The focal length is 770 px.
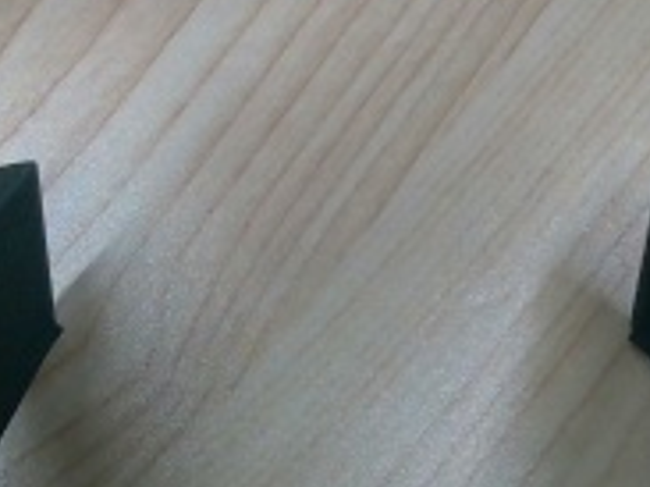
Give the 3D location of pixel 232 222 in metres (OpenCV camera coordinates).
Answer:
(-0.013, -0.003, 0.110)

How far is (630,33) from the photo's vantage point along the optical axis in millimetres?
126

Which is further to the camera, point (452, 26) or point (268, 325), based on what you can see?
point (452, 26)

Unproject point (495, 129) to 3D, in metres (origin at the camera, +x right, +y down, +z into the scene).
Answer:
(0.026, -0.017, 0.118)

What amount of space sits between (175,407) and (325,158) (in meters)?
0.042

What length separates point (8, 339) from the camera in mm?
81

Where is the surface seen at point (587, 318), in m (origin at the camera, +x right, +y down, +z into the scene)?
(0.035, 0.010, 0.107)

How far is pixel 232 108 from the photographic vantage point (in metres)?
0.117

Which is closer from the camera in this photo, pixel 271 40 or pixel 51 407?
pixel 51 407

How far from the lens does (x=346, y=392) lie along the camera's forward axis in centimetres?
10.1

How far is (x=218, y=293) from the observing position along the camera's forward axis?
0.105 m

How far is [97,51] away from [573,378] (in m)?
0.086

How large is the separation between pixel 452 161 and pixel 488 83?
0.016m

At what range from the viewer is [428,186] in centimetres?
11.3

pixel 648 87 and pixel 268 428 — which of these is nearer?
pixel 268 428

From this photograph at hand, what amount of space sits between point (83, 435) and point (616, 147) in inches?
3.39

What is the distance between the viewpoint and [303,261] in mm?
108

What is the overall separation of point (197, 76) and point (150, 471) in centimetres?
5.9

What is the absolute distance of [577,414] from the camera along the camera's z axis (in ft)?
0.333

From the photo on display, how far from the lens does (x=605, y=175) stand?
0.116m

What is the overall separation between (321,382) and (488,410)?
0.85 inches
